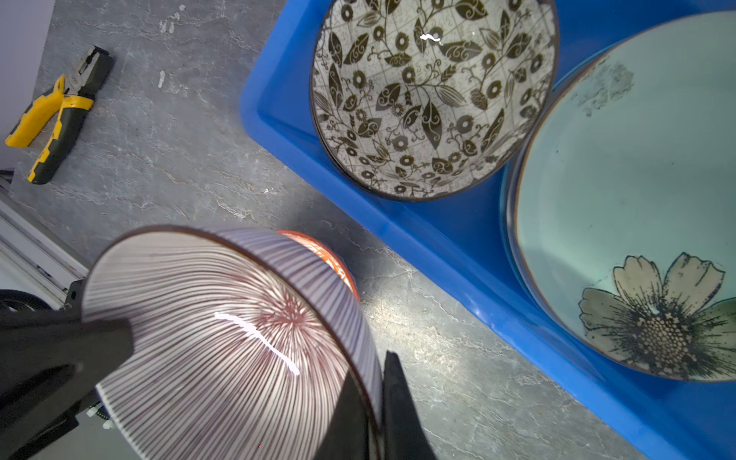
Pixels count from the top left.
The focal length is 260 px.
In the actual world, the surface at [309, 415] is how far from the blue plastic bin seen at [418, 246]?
0.09 meters.
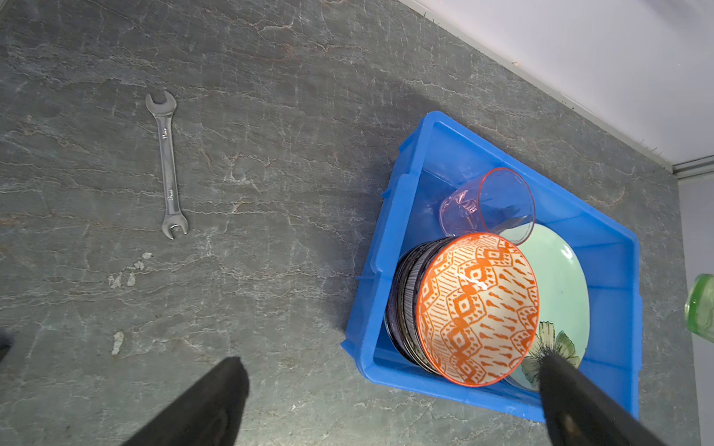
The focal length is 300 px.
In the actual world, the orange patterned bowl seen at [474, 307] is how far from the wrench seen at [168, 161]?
0.33 meters.
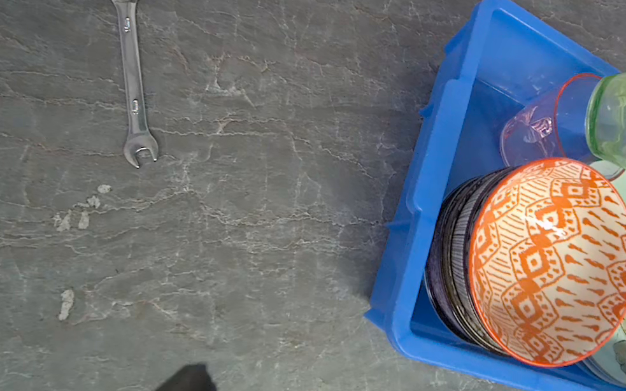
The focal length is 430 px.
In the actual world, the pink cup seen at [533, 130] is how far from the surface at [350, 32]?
0.18 meters.
